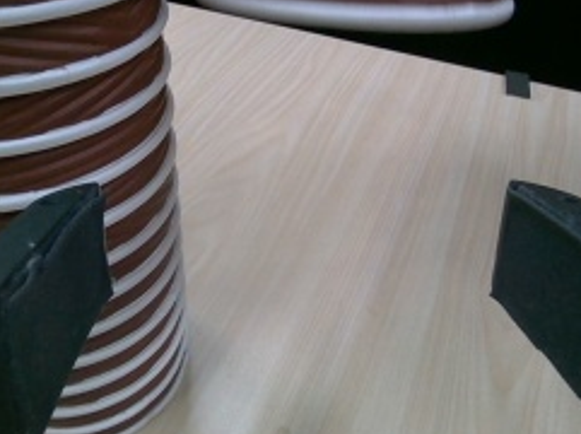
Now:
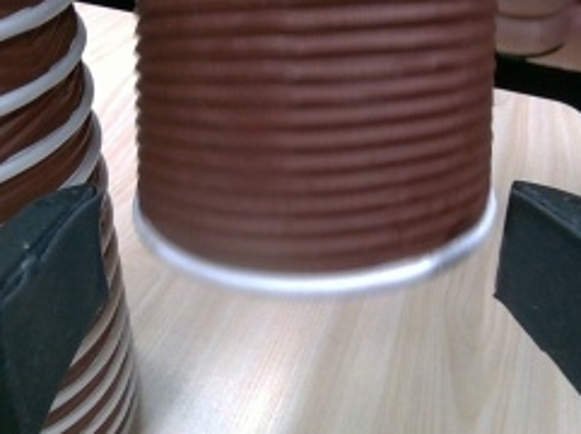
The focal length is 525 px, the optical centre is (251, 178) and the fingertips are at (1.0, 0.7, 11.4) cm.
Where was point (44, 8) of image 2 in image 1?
out of view
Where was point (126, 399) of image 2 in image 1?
[179, 353]
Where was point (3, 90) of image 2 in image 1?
[107, 49]
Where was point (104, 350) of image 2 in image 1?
[163, 305]
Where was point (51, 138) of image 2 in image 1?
[138, 97]
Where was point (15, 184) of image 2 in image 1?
[107, 135]
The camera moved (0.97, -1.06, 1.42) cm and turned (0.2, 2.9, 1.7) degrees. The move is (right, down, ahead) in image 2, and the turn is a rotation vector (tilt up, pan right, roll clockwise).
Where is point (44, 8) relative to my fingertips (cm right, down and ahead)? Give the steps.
In image 1: out of view, so can't triangulate
Estimated depth ≈ 10.5 cm
Right of the camera = (x − centre x) × depth ÷ focal length = (44 − 251) × 10.5 ÷ 525 = -4.1 cm
Down from the camera = (y − centre y) × depth ÷ focal length = (8 − 178) × 10.5 ÷ 525 = -3.4 cm
From the fingertips = (right, down, depth) − fingertips = (-4.1, -3.4, 10.5) − (1.0, 0.7, 11.4) = (-5.1, -4.1, -0.9) cm
Between the fingers? no
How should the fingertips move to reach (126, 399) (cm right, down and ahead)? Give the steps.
In image 1: (179, 353)
Lens distortion: small
With the camera's turn undone = (179, 353) rotated by (-0.2, -2.9, -1.7) degrees = (157, 359)
Parallax in y = 359 − 399 = -40 px
Pixels from centre = 359 − 178 = 181 px
Depth = (focal length × move down − pixels from centre × move ahead) ÷ parallax = (525 × (-1.06) − 181 × 1.42) ÷ (-40) = (-556.5 − 257.02) ÷ (-40) = -813.52 ÷ (-40) = 20.3 cm
Right of the camera = (x − centre x) × depth ÷ focal length = (126 − 251) × 20.3 ÷ 525 = -4.8 cm
Down from the camera = (y − centre y) × depth ÷ focal length = (399 − 178) × 20.3 ÷ 525 = 8.5 cm
From the fingertips = (right, down, depth) − fingertips = (-4.8, 8.5, 20.3) − (1.0, 0.7, 11.4) = (-5.8, 7.8, 8.9) cm
Between the fingers? no
